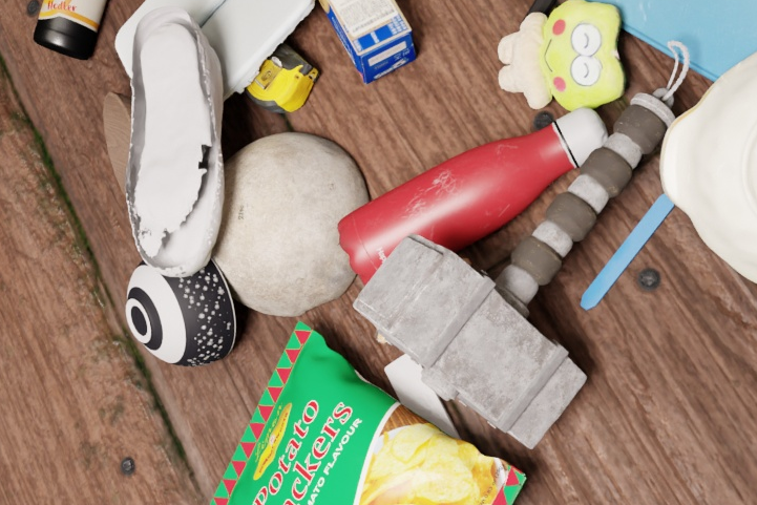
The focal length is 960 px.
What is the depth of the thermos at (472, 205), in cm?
81.4
